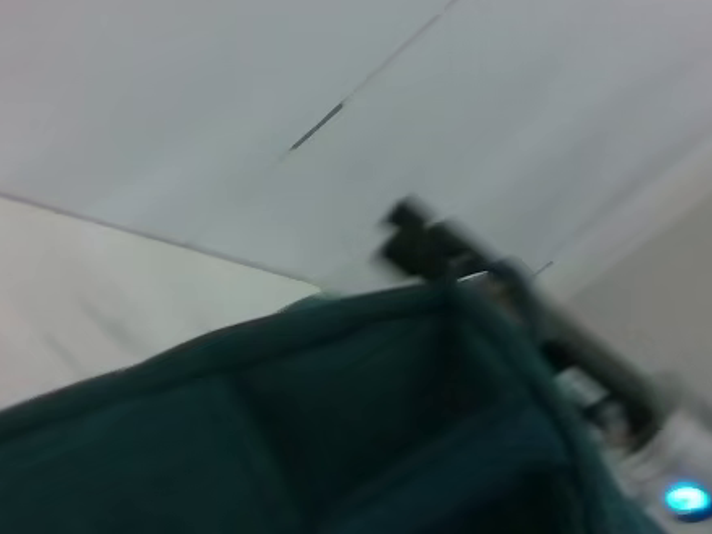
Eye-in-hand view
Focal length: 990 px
Question: Is the distance from the camera to the surface at (500, 254) smaller than the distance from the camera to the surface at (125, 26)? Return a boolean.
Answer: False

Question: am i right that the surface at (691, 205) is further from camera than the surface at (550, 224)
Return a boolean.
Answer: True

Question: The surface at (500, 254) and the surface at (691, 205): distance? Answer in cm. Use a full sentence.
Answer: The vector from the surface at (500, 254) to the surface at (691, 205) has a length of 51.2 cm.

Question: Where along the depth axis is the surface at (610, 284), counting from the camera? Answer in cm. Use a full sentence.
Answer: Seen from the camera, the surface at (610, 284) lies at a depth of 153.7 cm.

Question: How far off is the surface at (57, 320) from whoever took this picture? Answer in cm. Use a full sentence.
Answer: The estimated depth of the surface at (57, 320) from the camera is 47.6 cm.

Question: Tell me if the surface at (242, 288) is nearer to the camera than 40 cm. Return a boolean.
Answer: False

